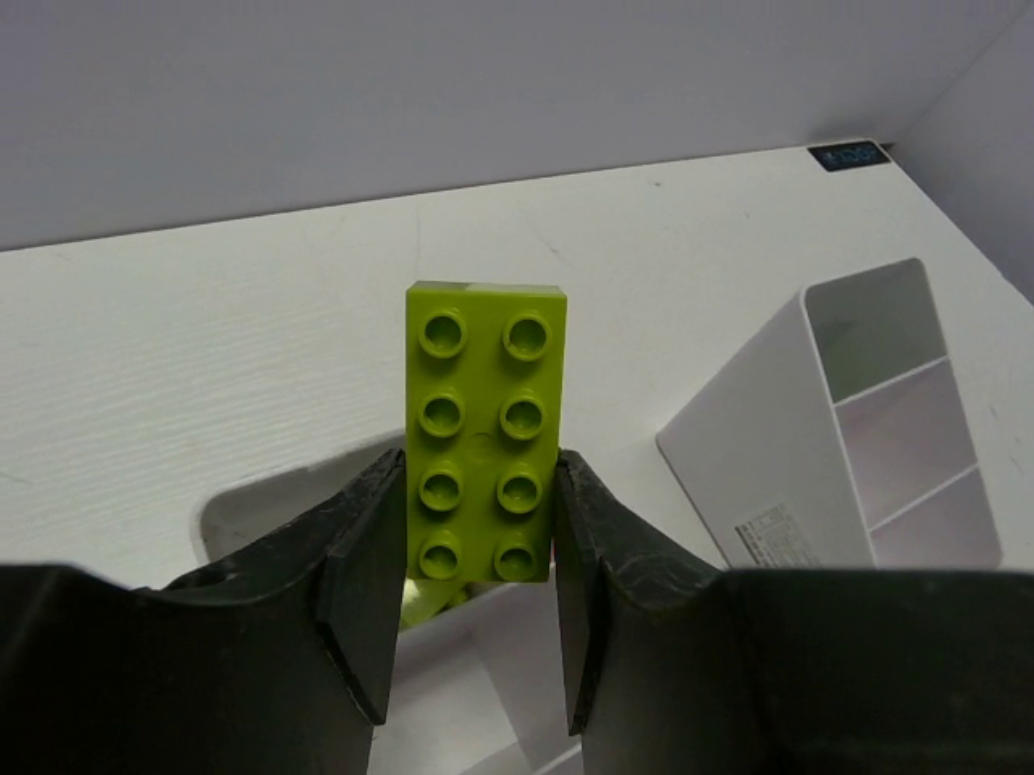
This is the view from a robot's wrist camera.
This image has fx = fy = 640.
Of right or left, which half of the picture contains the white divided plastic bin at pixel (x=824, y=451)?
right

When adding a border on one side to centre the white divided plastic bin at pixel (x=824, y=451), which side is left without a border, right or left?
left

